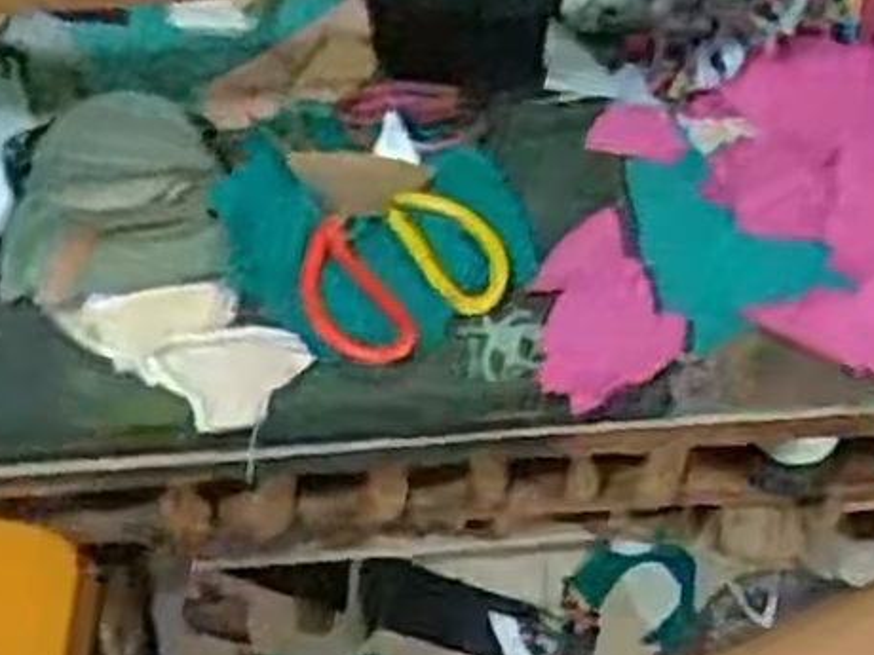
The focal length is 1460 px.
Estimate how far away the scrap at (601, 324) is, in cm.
88.1
